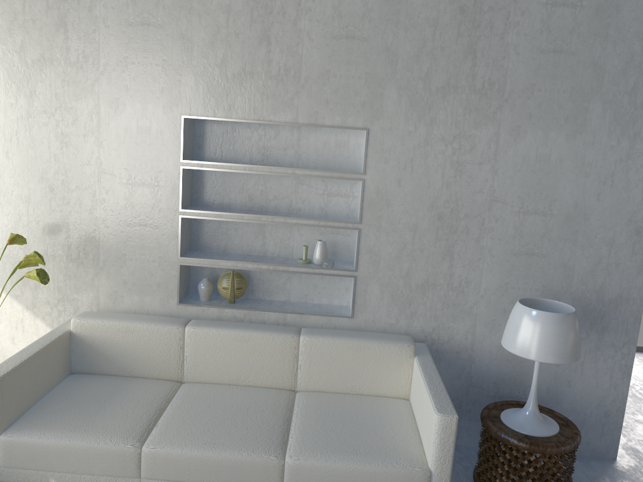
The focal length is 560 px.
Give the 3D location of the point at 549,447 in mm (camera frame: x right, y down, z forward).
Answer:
(998, 902, 2436)

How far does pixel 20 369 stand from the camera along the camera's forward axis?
232 cm

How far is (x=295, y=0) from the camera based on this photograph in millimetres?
2674

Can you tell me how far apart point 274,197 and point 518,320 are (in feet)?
4.62

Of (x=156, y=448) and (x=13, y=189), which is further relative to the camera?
(x=13, y=189)

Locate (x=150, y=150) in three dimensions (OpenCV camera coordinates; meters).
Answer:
(-0.87, -0.46, 2.82)

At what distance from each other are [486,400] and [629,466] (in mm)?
828

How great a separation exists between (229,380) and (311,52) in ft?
5.46

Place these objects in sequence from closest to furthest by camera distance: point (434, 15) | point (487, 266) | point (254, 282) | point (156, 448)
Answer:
point (156, 448), point (434, 15), point (487, 266), point (254, 282)

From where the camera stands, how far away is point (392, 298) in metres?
2.92

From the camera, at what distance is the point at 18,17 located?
2.73 meters

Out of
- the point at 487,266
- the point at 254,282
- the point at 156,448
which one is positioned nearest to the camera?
the point at 156,448

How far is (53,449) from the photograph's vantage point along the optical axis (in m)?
2.19

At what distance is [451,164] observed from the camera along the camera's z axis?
2788mm

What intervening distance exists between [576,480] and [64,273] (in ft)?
9.33

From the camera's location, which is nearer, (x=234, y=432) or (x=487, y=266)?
(x=234, y=432)

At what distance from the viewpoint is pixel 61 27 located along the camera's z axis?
273cm

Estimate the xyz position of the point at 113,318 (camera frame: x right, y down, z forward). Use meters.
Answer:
(-1.03, 0.38, 2.76)

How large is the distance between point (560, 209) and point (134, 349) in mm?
2243

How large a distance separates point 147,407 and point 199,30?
1789mm

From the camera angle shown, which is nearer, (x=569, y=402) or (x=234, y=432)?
(x=234, y=432)

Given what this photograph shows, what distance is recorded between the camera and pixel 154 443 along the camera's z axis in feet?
7.26

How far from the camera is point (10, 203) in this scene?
9.47 feet
